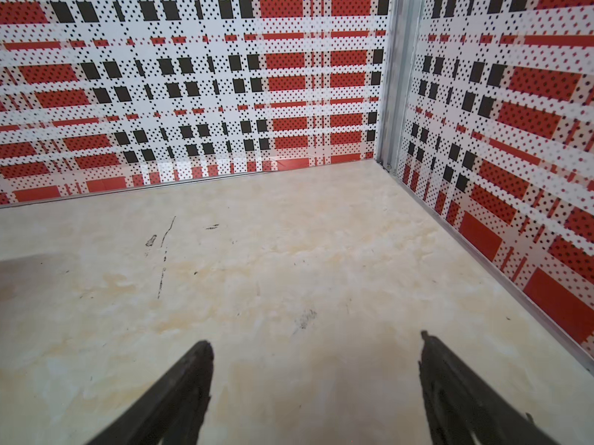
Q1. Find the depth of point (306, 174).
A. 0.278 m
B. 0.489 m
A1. B. 0.489 m

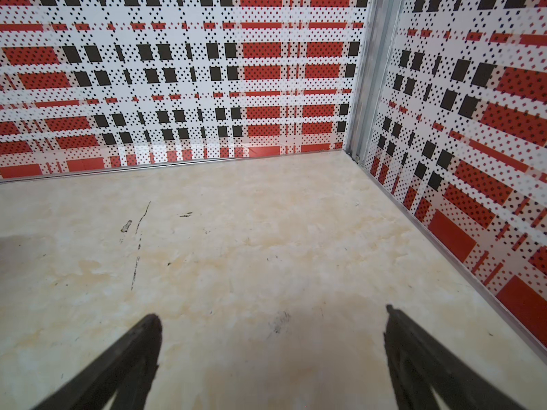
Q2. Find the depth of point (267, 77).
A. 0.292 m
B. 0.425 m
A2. B. 0.425 m

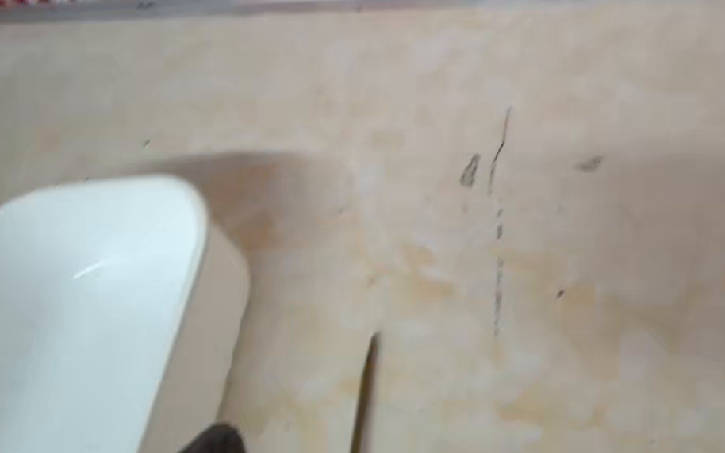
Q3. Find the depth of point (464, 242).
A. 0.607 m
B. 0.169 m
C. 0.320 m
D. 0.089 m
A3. C. 0.320 m

